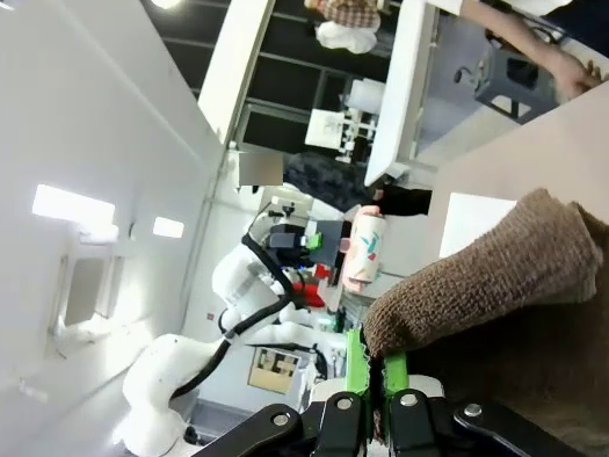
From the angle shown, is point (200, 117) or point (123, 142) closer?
point (123, 142)

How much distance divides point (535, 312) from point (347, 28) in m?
4.796

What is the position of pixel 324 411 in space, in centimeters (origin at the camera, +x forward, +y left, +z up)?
(10.4, -0.5, -4.8)

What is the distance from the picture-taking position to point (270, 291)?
3.086ft

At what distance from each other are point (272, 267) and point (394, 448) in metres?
0.793

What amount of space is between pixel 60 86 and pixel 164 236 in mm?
2403

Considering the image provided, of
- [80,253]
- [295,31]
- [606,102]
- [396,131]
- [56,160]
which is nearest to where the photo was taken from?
[606,102]

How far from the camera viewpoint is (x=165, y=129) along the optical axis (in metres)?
3.738

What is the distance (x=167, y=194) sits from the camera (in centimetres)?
414.6

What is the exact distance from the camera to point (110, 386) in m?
3.455

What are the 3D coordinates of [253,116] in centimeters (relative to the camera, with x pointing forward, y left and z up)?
(619.1, 76.1, 168.4)

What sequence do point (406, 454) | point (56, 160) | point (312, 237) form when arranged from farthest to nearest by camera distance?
1. point (56, 160)
2. point (312, 237)
3. point (406, 454)

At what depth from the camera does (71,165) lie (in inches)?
92.79

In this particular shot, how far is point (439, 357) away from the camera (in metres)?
0.140

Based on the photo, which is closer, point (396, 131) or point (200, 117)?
point (396, 131)

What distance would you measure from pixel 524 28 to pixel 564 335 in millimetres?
672

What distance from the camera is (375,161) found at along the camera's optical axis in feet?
6.547

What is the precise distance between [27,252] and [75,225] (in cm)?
51.9

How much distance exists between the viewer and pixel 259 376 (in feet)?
10.171

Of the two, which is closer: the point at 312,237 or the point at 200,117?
the point at 312,237

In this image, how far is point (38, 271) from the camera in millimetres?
2181

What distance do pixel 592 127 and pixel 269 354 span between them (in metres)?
2.855

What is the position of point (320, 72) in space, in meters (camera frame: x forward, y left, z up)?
(6.109, -0.254, 2.353)
